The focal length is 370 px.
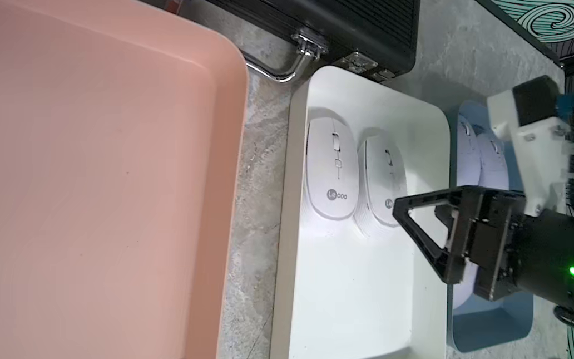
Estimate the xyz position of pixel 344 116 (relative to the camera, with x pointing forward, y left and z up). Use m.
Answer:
(0.363, -0.059, 0.058)

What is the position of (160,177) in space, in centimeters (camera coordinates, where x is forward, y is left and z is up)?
(28.4, 8.3, 0.2)

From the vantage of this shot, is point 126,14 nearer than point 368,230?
Yes

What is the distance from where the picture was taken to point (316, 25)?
11.51 inches

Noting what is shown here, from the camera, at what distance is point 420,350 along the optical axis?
0.383 meters

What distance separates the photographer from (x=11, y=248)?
0.248 m

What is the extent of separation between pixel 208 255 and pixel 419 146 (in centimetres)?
25.0

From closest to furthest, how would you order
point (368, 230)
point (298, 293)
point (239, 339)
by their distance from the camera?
point (239, 339)
point (298, 293)
point (368, 230)

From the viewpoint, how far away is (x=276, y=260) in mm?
326

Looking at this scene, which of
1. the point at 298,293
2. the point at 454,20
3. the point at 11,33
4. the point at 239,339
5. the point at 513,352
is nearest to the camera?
the point at 11,33

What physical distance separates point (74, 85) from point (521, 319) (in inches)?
21.20

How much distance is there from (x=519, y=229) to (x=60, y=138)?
297 millimetres

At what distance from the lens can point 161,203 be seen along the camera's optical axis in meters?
0.284

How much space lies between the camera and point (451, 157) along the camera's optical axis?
0.392m

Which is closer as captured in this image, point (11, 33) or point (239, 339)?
point (11, 33)

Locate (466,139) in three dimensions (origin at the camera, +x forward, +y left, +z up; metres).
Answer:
(0.412, -0.215, 0.044)

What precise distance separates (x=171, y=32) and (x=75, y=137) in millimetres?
85

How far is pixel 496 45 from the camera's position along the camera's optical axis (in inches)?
20.32

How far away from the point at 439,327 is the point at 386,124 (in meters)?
0.205

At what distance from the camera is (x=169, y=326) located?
284 millimetres

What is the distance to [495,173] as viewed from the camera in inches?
17.18

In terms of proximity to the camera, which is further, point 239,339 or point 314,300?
point 314,300

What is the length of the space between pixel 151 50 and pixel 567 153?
29.5cm
